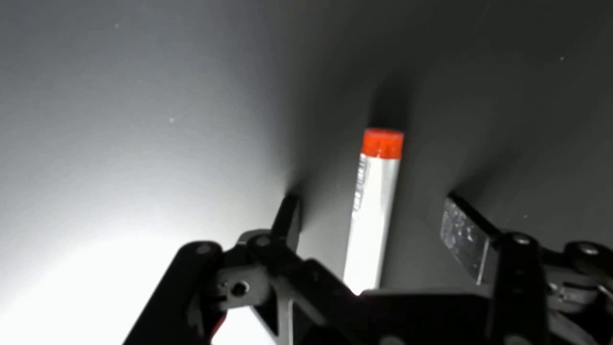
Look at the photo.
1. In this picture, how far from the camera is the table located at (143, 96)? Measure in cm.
Somewhere near 14.5 centimetres.
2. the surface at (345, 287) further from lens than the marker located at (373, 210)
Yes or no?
no
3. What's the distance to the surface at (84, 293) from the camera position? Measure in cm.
It's roughly 17.4 centimetres from the lens.
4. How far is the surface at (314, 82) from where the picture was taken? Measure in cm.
The depth is 14.5 centimetres.
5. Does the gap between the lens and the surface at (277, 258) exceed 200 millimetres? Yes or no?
no
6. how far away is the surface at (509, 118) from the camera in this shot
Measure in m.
About 0.152 metres from the camera.
